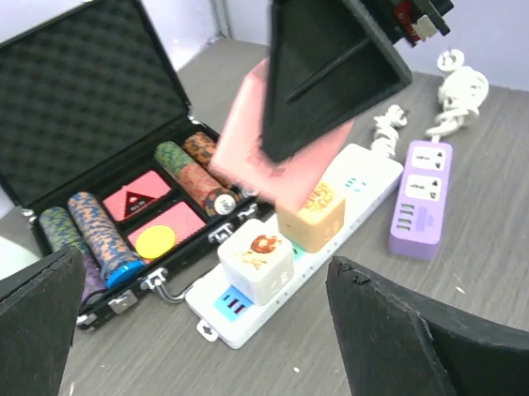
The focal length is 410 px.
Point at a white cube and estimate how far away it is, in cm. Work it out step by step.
Location: (256, 255)
Edge pixels: (232, 236), (283, 285)
Size in the image = sqrt((283 - 232)**2 + (285 - 236)**2) = 71 px
Physical size ~ 7.1 cm
Distance = focal length * physical size / size in the image = 410 * 7.1 / 71 = 41.0 cm
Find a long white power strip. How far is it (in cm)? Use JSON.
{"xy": [362, 168], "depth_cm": 50.7}
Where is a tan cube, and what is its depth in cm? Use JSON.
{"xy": [309, 226], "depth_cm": 40.8}
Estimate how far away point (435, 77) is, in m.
0.635
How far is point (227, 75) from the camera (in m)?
0.772
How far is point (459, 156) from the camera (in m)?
0.523
